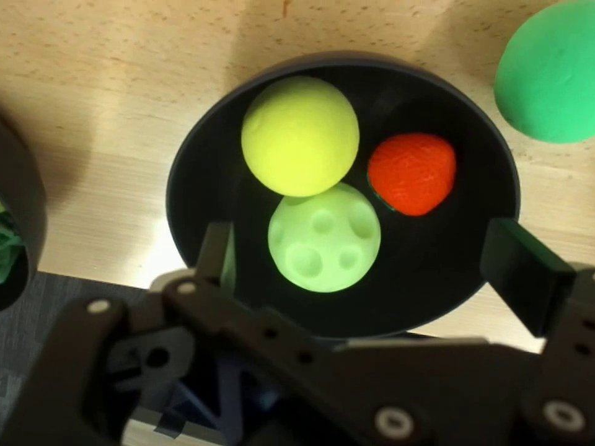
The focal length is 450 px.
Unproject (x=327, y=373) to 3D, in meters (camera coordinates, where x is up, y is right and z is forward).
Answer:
(-0.025, 0.005, 0.076)

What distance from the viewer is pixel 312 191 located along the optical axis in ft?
0.74

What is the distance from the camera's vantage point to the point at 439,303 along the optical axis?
0.826 feet

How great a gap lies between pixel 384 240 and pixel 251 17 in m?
0.15

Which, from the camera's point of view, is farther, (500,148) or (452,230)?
(452,230)

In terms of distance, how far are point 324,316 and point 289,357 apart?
195mm

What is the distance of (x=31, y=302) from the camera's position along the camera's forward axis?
1825 mm

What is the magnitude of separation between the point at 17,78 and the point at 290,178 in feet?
0.60

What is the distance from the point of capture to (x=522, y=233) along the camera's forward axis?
0.479 ft

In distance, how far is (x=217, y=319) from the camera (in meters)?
0.10

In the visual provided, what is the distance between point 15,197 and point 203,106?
0.377 ft

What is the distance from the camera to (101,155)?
0.29 meters

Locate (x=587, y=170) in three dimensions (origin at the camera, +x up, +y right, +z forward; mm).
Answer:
(30, 166, 264)

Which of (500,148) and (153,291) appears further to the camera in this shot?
(500,148)

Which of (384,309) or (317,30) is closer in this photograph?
(317,30)

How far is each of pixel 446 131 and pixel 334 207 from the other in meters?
0.07

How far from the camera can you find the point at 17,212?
0.814ft

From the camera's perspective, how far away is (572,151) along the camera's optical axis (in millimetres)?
258

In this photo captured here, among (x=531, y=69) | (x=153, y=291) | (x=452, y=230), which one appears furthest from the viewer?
(x=452, y=230)

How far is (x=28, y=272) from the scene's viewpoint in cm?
29.4

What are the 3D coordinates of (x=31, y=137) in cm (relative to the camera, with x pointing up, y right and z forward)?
(5.5, -17.2, 29.3)

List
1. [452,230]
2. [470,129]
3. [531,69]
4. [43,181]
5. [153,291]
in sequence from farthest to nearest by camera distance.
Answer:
[43,181] → [452,230] → [470,129] → [531,69] → [153,291]
